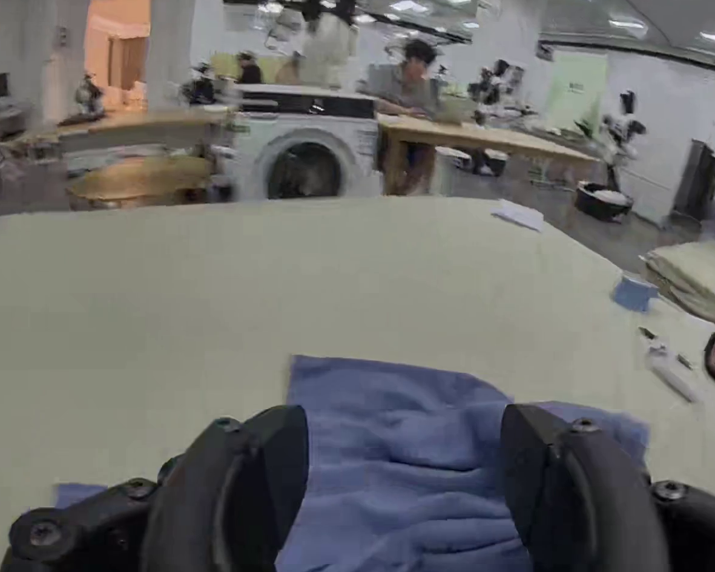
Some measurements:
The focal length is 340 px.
Between the spot at 338,98 and the spot at 333,390, the one more in the foreground is the spot at 333,390.
The estimated depth of the spot at 368,551 from the camera is 0.23 m.
Measured from the camera, the farther of the spot at 253,310 and the spot at 125,232 is the spot at 125,232.
The estimated depth of the spot at 412,285 from the camera is 0.60 m.
Seen from the camera, the spot at 327,350 lies at a depth of 0.44 m.
The spot at 412,285 lies at a distance from the spot at 125,232 of about 0.63 m.
